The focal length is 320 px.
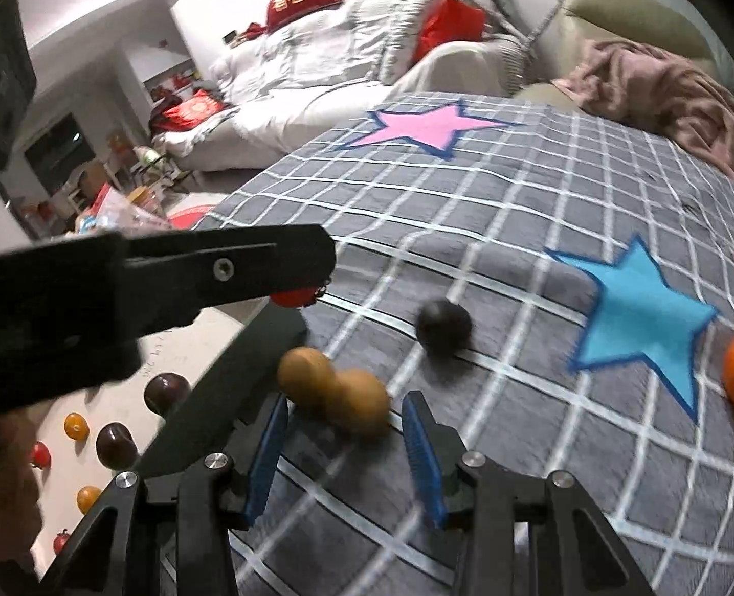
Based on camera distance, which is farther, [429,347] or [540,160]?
[540,160]

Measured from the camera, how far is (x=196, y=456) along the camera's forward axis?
0.401 ft

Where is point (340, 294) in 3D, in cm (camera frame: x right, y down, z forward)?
(-1.5, -0.2, 18.1)

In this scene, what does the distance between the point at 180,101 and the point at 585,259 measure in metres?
2.915

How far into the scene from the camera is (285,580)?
8.3cm

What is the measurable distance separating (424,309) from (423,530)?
0.303ft

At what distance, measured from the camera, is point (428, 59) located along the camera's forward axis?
2.200 feet

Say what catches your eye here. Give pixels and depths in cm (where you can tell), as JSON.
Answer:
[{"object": "tomato", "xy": [292, 296]}, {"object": "dark plum", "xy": [443, 325], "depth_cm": 13.1}]

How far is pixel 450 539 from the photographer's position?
0.086 m

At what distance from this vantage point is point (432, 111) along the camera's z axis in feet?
1.286

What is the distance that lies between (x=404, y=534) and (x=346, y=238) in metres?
0.170

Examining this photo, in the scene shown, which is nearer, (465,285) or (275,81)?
(465,285)

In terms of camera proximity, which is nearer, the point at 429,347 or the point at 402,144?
the point at 429,347

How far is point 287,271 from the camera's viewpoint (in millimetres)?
81

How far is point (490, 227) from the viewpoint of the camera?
0.193 metres

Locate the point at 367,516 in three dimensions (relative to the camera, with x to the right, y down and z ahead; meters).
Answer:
(0.002, 0.082, 0.099)

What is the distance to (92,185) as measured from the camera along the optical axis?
3096 millimetres

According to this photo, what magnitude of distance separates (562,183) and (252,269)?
0.256 meters
